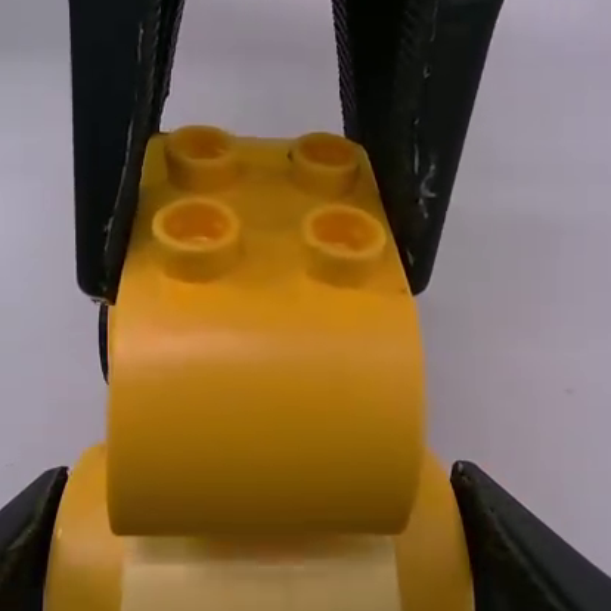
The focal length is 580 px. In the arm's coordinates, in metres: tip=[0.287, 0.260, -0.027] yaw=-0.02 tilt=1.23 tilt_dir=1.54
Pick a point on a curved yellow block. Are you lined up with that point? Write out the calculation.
Curved yellow block: at (263, 421)
Going straight down, the gripper lands at: (262, 500)
Error right in the image ≈ -0.001 m
Error up in the image ≈ -0.009 m, ignoring height (the point only appears above the landing spot because of the viewpoint)
Image right, in the arm's axes = (cos(yaw), sin(yaw)) = (cos(-0.02), sin(-0.02)) = (1.000, -0.020)
Image up, in the arm's axes = (-sin(yaw), cos(yaw)) = (0.020, 1.000)
Move = error right × image right + error up × image up = -0.001 × (1.000, -0.020) + (-0.009) × (0.020, 1.000) = (-0.001, -0.009) m
New position = tip + move = (0.287, 0.260) + (-0.001, -0.009) = (0.286, 0.251) m
Distance to move = √((-0.001)² + (-0.009)²) = 0.009 m
Lined up (within 0.02 m)? 0.009 < 0.02, so yes
